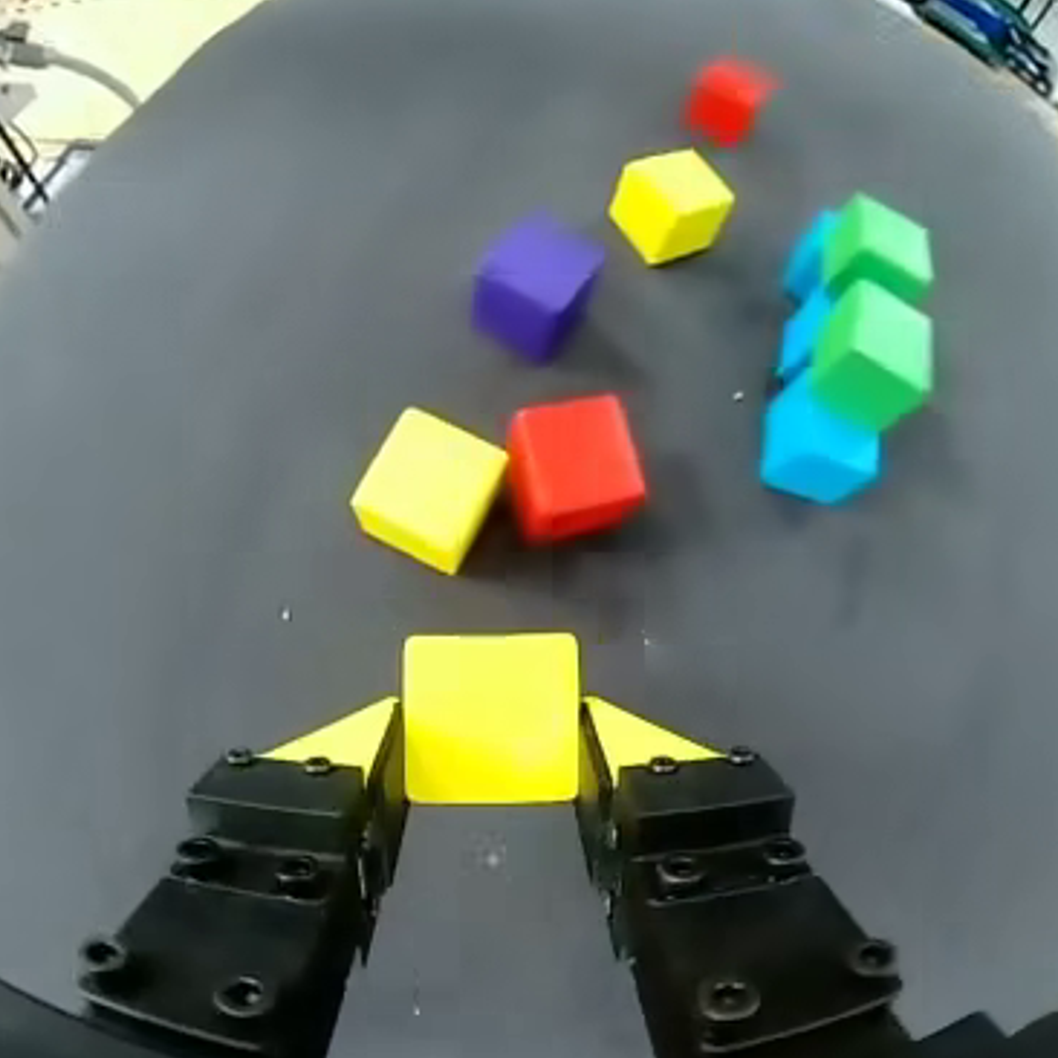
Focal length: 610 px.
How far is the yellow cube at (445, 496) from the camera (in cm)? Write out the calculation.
Actual size ~ 3.2 cm
Edges: (373, 461), (484, 516)
Apparent size = sqrt((484 - 373)**2 + (516 - 461)**2) = 124 px
Distance from the camera = focal length * actual size / apparent size = 610 * 3.2 / 124 = 15.7 cm
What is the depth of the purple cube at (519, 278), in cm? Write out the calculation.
Actual size ~ 3.3 cm
Edges: (483, 260), (581, 309)
Apparent size = sqrt((581 - 483)**2 + (309 - 260)**2) = 110 px
Distance from the camera = focal length * actual size / apparent size = 610 * 3.3 / 110 = 18.3 cm
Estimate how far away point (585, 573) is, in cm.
18.1
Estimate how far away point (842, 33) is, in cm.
32.8
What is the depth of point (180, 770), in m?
0.150
